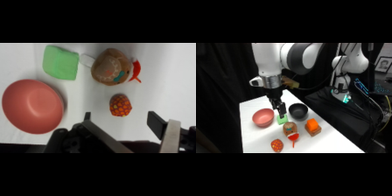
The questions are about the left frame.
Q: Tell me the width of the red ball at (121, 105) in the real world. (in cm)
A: 6.4
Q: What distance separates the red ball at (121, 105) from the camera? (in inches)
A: 12.4
